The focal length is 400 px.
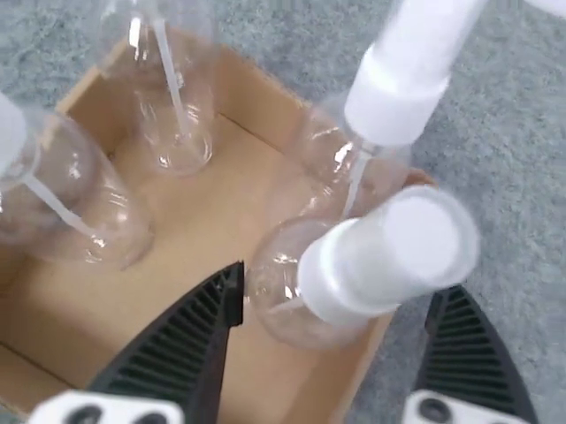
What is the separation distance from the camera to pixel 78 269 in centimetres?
23.9

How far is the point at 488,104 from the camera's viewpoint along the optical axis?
0.331m

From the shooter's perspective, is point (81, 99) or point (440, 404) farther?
point (81, 99)

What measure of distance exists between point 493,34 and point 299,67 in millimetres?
179

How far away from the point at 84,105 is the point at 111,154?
54mm

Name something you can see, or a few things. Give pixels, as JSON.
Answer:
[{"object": "capped bottle", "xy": [381, 256]}]

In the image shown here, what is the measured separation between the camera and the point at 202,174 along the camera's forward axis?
270 millimetres

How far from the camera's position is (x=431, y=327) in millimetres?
105

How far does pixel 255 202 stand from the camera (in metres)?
0.271

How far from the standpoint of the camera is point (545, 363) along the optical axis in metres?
0.274

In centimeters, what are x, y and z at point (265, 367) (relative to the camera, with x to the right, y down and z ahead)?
(-1.5, 9.6, 24.7)

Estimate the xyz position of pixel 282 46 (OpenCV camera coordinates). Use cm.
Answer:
(-0.6, -13.3, 31.8)

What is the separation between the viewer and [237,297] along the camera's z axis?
12.1 centimetres

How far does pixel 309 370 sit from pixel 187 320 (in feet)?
0.538

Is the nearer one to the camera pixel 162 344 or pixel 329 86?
pixel 162 344

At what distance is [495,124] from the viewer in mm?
327

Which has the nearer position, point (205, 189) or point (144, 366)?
point (144, 366)

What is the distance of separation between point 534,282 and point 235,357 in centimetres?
22.4
